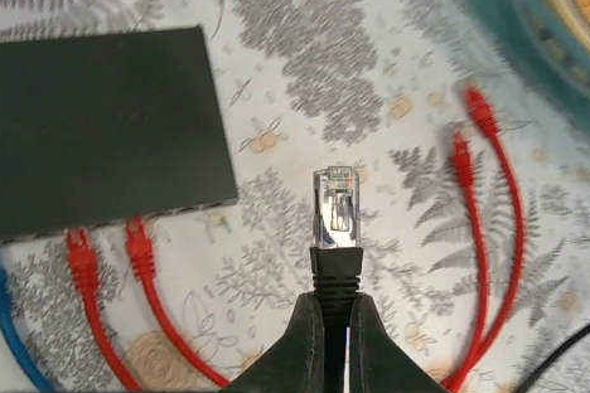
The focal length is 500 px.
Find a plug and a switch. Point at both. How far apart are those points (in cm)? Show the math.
Plug: at (333, 207), depth ≈ 13.3 cm
Switch: at (67, 124), depth ≈ 25.2 cm
Offset across the image ≈ 14.9 cm
Depth offset = 25.2 - 13.3 = 11.9 cm
Straight-line distance = √(offset across the image² + depth offset²) = √(14.9² + 11.9²) = 19.1 cm
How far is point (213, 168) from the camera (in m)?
0.270
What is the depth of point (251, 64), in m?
0.306
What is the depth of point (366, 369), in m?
0.088
